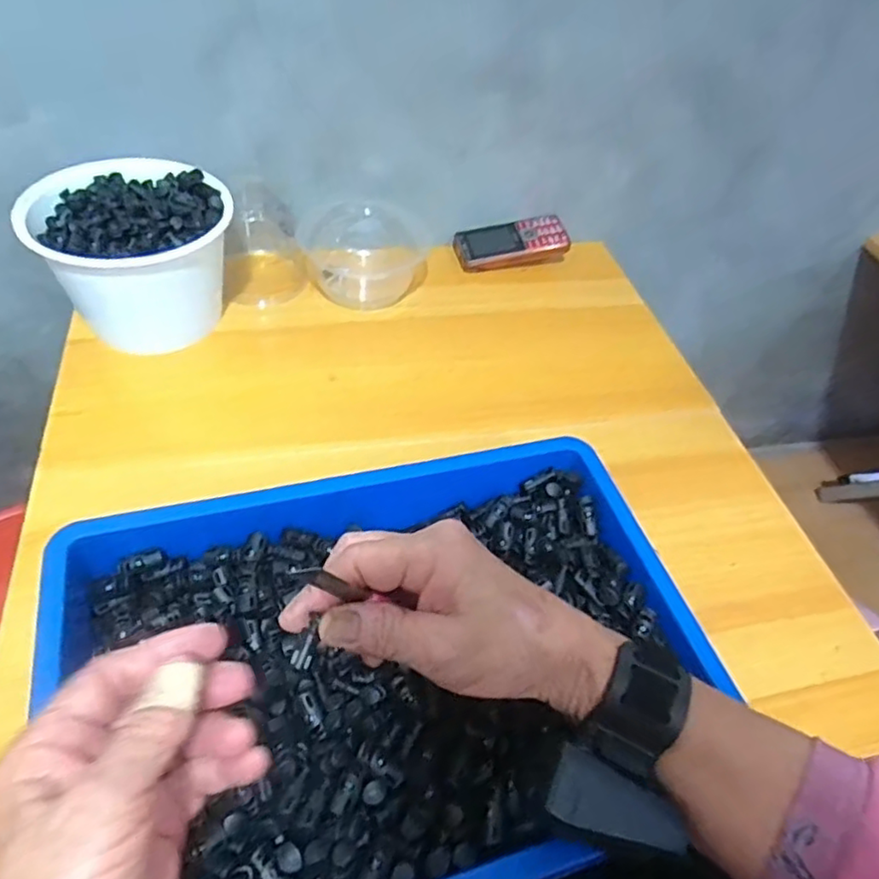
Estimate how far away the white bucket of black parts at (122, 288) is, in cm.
59.4
